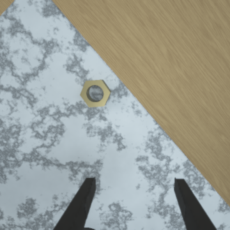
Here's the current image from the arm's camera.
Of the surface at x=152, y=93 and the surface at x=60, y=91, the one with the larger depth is the surface at x=152, y=93.
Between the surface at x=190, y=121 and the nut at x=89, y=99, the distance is 36.5 inches.
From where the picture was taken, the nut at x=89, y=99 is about 10.5 inches away.
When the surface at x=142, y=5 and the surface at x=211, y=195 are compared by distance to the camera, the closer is the surface at x=211, y=195.
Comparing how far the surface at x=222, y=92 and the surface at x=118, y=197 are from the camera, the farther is the surface at x=222, y=92.
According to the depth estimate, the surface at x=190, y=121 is 41.1 inches from the camera.
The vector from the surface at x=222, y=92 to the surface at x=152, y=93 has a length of 16.4 inches.
